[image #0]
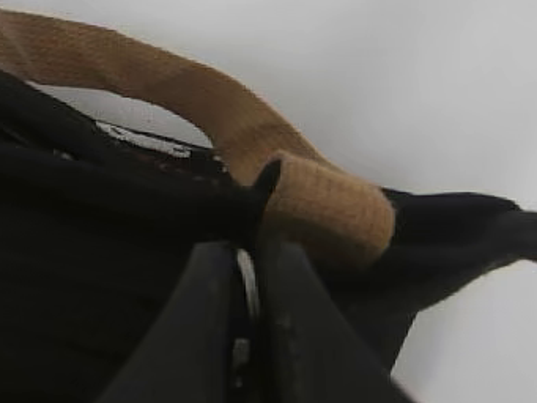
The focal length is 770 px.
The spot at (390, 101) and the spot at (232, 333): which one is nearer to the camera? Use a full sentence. Between the spot at (232, 333) and the spot at (390, 101), the nearer to the camera turns out to be the spot at (232, 333).
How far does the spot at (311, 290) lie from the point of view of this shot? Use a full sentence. Along the camera's viewing axis, the spot at (311, 290) is 4.0 in out.
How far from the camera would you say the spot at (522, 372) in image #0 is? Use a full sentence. The spot at (522, 372) in image #0 sits 13.2 in from the camera.
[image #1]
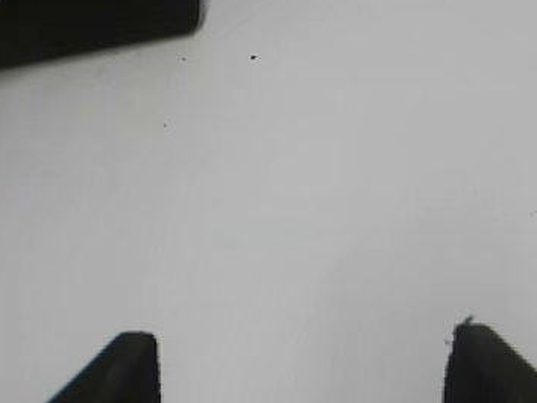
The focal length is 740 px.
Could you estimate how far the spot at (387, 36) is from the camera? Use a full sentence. Looking through the camera, the spot at (387, 36) is about 18.2 in away.
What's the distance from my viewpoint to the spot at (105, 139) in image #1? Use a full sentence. Seen from the camera, the spot at (105, 139) in image #1 lies at a depth of 17.0 in.
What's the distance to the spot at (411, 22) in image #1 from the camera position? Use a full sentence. The distance between the lens and the spot at (411, 22) in image #1 is 18.4 in.
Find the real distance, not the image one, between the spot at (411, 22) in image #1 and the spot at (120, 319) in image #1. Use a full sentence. The spot at (120, 319) in image #1 lies at a distance from the spot at (411, 22) in image #1 of about 10.1 in.
